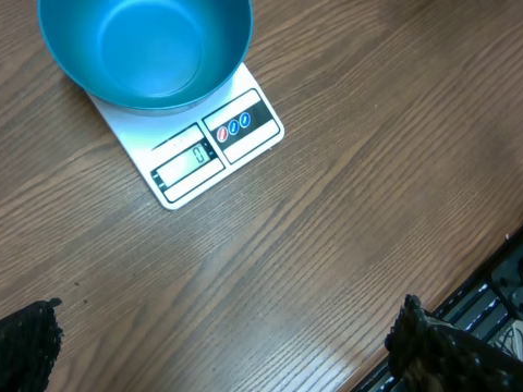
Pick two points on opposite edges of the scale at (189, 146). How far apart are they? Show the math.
True span ≈ 15.2 cm
Edge pixels: (130, 155), (251, 75)
Apparent span = sqrt((251 - 130)^2 + (155 - 75)^2) = 145 px
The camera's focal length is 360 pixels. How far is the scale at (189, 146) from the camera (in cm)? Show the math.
Distance = focal length * true span / apparent span = 360 * 15.2 / 145 = 37.7 cm
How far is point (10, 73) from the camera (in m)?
0.354
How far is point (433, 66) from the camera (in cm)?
43.9
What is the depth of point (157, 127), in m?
0.350
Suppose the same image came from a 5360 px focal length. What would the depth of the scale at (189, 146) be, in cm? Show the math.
Distance = focal length * true span / apparent span = 5360 * 15.2 / 145 = 561.9 cm
